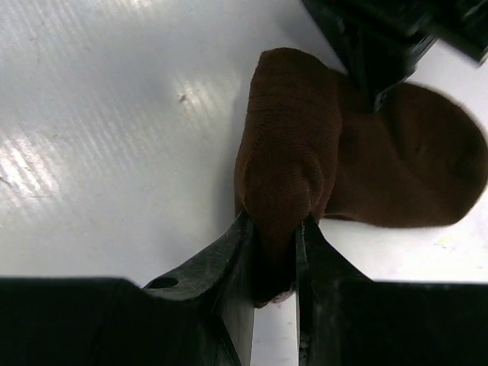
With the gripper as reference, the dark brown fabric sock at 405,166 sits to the right.
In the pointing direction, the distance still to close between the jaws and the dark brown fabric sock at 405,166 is 4 centimetres.
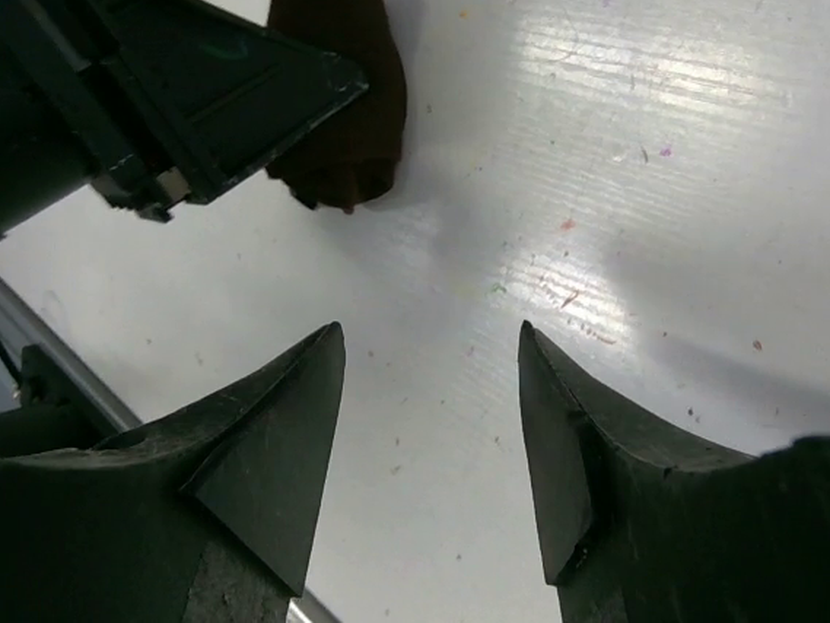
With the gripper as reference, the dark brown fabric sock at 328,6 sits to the left.
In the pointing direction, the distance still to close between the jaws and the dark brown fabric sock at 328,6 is 13 centimetres.
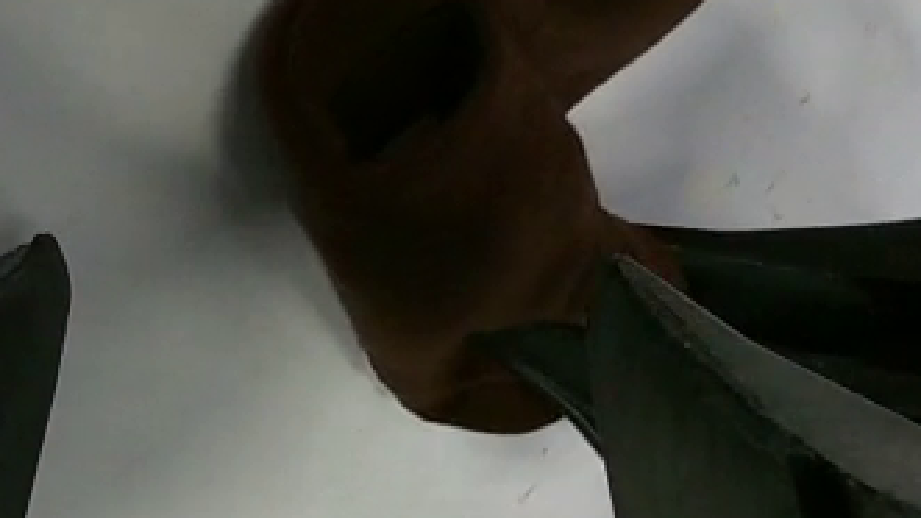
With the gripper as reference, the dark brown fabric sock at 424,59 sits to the right.
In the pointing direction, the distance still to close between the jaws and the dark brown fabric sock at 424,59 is 5 centimetres.
